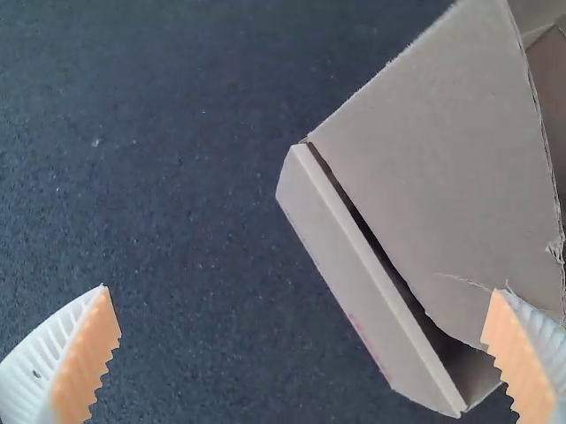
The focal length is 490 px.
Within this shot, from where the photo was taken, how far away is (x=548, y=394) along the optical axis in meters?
0.084

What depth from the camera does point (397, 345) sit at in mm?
194

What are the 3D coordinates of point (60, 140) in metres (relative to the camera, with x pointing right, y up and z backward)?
(-0.145, 0.048, -0.253)

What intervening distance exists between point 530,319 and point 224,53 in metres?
0.236

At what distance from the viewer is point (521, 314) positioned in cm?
11.1

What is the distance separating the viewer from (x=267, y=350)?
0.250 meters

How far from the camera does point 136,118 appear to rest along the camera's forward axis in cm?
26.2

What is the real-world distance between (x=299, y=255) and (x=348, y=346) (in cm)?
5.6

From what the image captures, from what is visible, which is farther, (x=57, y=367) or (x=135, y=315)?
(x=135, y=315)

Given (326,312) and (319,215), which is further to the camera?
(326,312)

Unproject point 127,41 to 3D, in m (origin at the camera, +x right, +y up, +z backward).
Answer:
(-0.112, 0.114, -0.271)

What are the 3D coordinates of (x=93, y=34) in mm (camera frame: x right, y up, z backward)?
(-138, 122, -269)

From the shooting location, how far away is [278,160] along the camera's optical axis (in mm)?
270

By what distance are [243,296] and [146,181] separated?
3.25 inches

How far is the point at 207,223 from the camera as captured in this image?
0.846ft

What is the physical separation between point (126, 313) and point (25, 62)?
18.2 cm

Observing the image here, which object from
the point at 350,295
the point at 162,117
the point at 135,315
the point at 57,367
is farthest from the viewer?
the point at 162,117

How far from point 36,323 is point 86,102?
135 mm

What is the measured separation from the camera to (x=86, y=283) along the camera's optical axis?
242 millimetres

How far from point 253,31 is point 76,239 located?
0.165 meters

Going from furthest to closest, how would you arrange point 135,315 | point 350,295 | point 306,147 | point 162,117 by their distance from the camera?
point 162,117
point 135,315
point 350,295
point 306,147

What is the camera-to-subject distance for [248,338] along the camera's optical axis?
0.820 feet

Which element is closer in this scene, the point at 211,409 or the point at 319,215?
the point at 319,215
